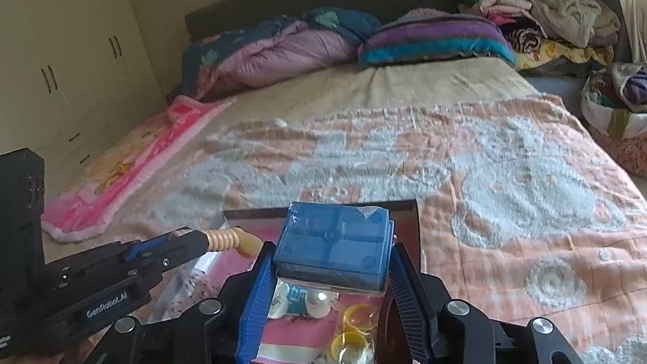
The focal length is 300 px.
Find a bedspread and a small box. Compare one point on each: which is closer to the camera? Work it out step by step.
Bedspread: pixel (533, 225), depth ≈ 30.8 cm
Small box: pixel (337, 247), depth ≈ 10.1 cm
Comparison: 10.1 < 30.8
Closer: small box
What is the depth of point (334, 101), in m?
0.883
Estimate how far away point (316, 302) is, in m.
0.275
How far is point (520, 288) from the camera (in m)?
0.245
